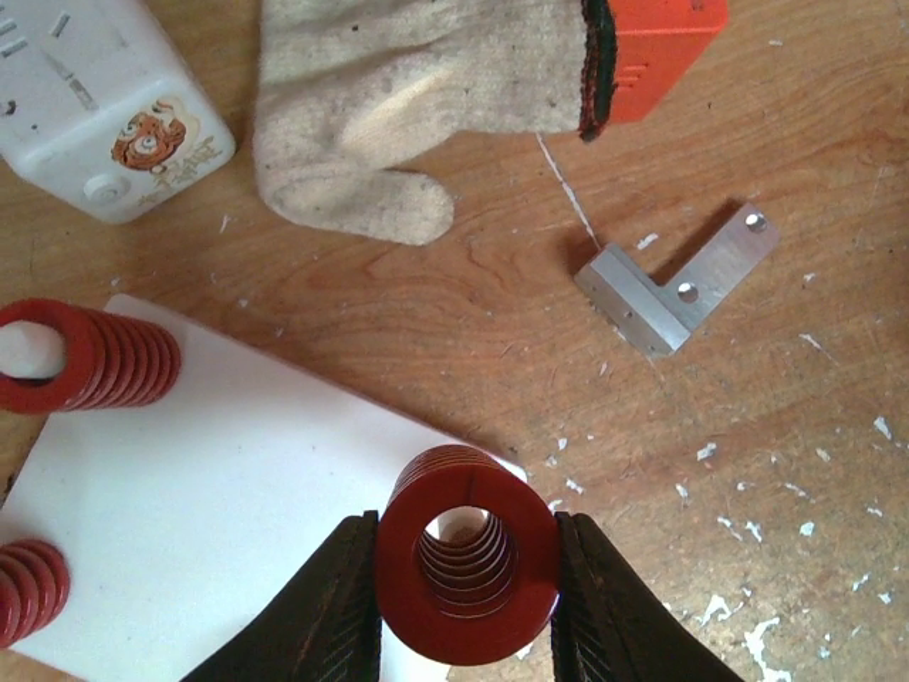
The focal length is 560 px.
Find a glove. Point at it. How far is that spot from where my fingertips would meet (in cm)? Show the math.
Where the fingertips would meet: pixel (468, 542), depth: about 9.5 cm
Glove: pixel (412, 100), depth: about 17.0 cm
Forward = object depth - fingertip depth = 17.0 - 9.5 = 7.5 cm
Right of the fingertips: about -1.7 cm
Down from the fingertips: about -11.0 cm
Distance = sqrt(forward^2 + right^2 + down^2) = sqrt(7.5^2 + (-1.7)^2 + (-11.0)^2) = 13.4 cm
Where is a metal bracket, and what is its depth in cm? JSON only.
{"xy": [682, 284], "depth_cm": 21.2}
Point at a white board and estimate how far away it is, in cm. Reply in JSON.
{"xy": [242, 483], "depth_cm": 18.9}
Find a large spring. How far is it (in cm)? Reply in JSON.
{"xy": [466, 480], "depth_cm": 8.7}
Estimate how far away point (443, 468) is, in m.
0.09
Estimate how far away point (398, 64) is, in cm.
16.8
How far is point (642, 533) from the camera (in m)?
0.21
